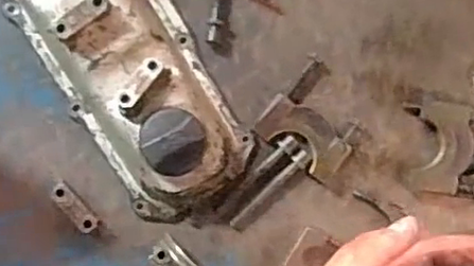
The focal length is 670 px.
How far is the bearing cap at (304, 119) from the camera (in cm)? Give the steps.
Opposite edges: (269, 103), (350, 161)
Physical size ~ 10.4 cm
Size in the image = sqrt((350 - 269)**2 + (161 - 103)**2) = 100 px
Depth = focal length * physical size / size in the image = 670 * 10.4 / 100 = 69.7 cm
